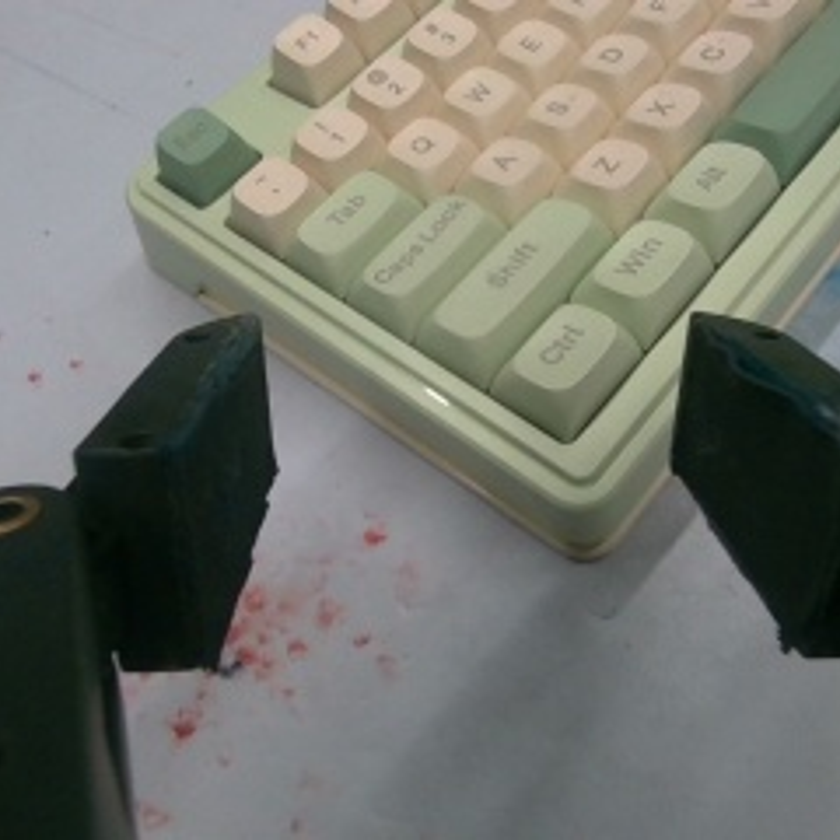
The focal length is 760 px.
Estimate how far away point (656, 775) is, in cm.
12.1
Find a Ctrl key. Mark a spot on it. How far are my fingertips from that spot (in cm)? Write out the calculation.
Where the fingertips would meet: at (468, 387), depth: about 10.8 cm
Ctrl key: at (575, 358), depth: about 13.1 cm
Ahead = object depth - fingertip depth = 13.1 - 10.8 = 2.3 cm
Right of the fingertips: about 1.9 cm
Down from the fingertips: about -0.6 cm
Straight-line distance = sqrt(ahead^2 + right^2 + down^2) = sqrt(2.3^2 + 1.9^2 + (-0.6)^2) = 3.0 cm
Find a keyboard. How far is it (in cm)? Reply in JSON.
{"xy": [491, 180], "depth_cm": 15.4}
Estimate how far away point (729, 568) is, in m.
0.135
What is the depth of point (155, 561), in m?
0.079
